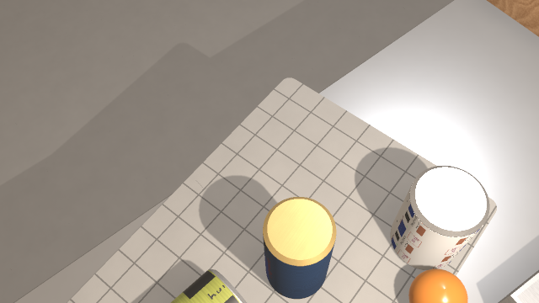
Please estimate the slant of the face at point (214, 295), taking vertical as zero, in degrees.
83
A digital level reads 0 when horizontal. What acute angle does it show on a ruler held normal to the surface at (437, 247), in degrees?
0
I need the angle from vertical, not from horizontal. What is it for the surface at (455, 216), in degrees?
90
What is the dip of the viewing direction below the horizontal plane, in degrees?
60
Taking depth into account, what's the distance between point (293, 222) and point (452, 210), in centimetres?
15
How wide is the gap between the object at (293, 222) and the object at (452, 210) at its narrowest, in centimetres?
8
